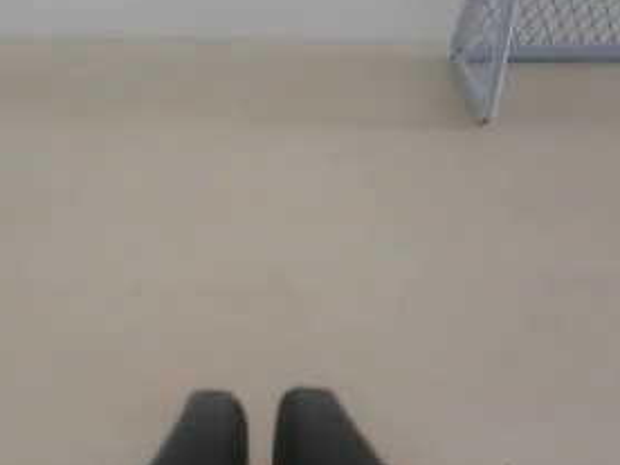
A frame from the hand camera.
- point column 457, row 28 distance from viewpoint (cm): 66
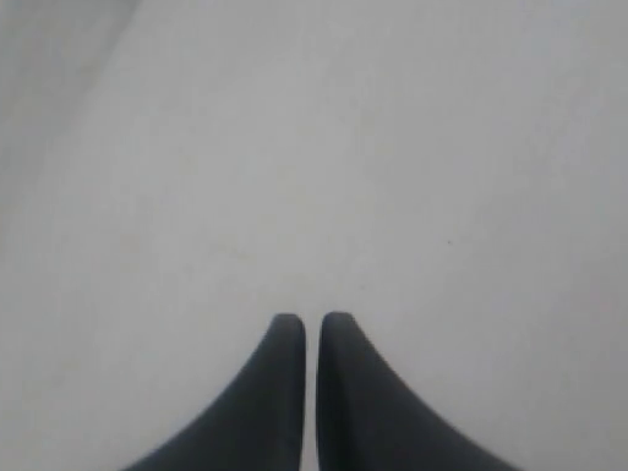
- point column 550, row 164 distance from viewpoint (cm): 31
